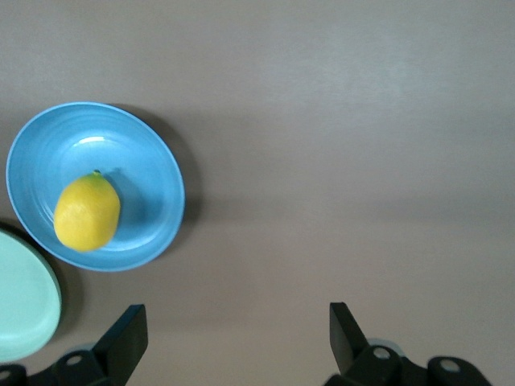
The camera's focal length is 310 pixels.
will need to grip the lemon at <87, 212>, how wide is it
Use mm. 78 millimetres
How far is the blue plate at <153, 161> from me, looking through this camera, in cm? 35.8 centimetres
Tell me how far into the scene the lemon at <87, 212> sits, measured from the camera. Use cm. 32.6 centimetres
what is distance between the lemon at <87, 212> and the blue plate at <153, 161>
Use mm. 88 millimetres
